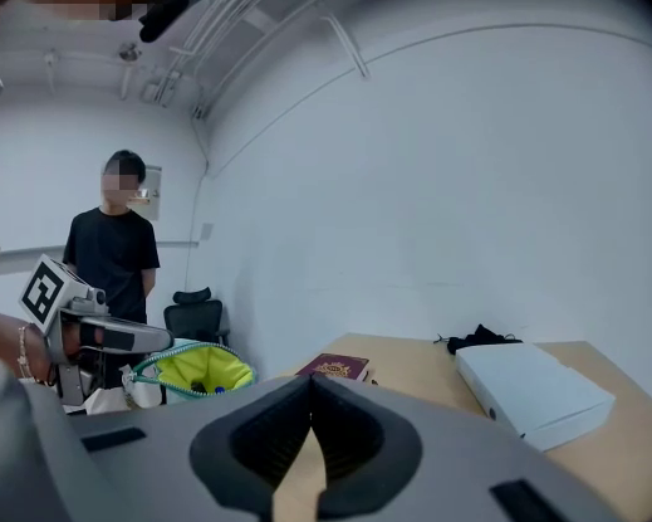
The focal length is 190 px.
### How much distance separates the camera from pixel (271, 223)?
The estimated depth of pixel (271, 223) from the camera is 113.4 cm.

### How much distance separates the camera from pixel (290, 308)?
The estimated depth of pixel (290, 308) from the camera is 105.9 cm.

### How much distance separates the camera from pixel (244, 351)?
The estimated depth of pixel (244, 351) from the camera is 137.5 cm.

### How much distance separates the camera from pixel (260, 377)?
The estimated depth of pixel (260, 377) from the camera is 126.5 cm.

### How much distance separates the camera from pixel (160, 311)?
The estimated depth of pixel (160, 311) from the camera is 126.8 cm.

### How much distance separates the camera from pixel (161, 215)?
The estimated depth of pixel (161, 215) from the camera is 134.5 cm.

